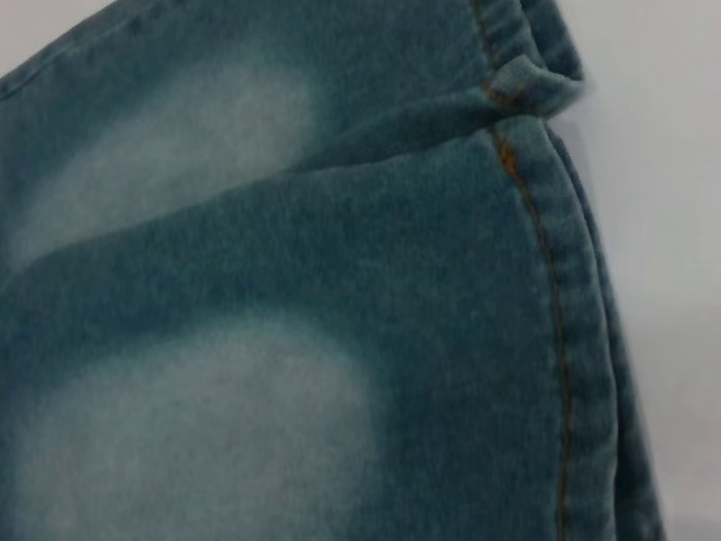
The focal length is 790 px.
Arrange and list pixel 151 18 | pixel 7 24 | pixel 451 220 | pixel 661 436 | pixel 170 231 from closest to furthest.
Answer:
pixel 661 436, pixel 451 220, pixel 170 231, pixel 151 18, pixel 7 24

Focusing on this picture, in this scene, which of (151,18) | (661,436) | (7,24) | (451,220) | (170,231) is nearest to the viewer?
(661,436)

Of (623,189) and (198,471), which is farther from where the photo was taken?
(198,471)

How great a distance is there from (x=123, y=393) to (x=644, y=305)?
0.200 meters

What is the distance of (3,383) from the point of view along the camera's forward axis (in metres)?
0.344

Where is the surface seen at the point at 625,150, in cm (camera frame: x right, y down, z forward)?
(8.0, -3.6, 23.8)

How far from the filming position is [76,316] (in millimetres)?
327

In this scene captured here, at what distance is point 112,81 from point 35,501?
194mm

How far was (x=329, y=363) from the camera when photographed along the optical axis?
0.269 metres

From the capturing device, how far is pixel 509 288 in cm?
24.2

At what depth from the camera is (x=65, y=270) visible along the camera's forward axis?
33.6cm

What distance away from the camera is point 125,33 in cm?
38.9

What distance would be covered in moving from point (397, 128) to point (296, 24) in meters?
0.085

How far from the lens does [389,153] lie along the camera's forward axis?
0.896 feet

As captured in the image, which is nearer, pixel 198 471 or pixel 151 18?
pixel 198 471

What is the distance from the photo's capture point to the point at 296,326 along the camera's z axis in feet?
0.916

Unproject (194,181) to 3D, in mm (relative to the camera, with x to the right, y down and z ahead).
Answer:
(-70, -37, 334)

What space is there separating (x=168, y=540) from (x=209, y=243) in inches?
4.28

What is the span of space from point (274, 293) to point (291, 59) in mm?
102

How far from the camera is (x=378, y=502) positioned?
245 mm

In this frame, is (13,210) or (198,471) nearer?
(198,471)

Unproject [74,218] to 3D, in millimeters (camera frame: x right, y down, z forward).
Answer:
(-132, -24, 371)
